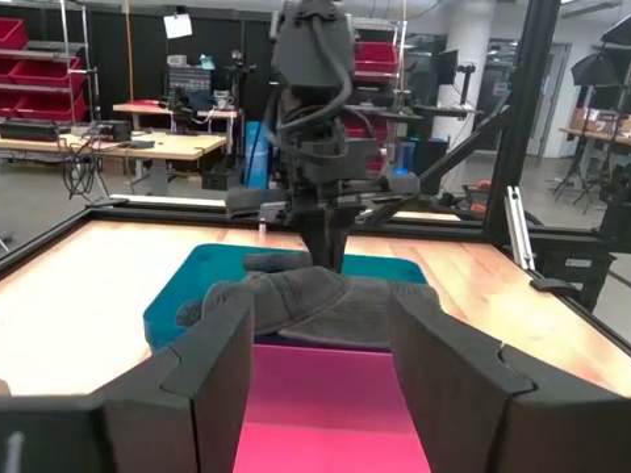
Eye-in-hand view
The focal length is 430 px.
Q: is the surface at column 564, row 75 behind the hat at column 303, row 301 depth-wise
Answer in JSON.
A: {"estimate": true}
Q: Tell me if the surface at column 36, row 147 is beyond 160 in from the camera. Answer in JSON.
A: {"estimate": false}
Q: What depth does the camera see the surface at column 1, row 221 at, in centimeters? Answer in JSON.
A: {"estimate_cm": 262.7}
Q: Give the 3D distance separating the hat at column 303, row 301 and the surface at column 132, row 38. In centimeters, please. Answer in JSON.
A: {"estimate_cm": 407.8}
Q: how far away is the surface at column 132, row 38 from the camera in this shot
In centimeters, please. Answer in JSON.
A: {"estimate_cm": 362.5}
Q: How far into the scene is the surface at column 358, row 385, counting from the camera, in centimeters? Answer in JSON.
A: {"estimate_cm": 34.2}
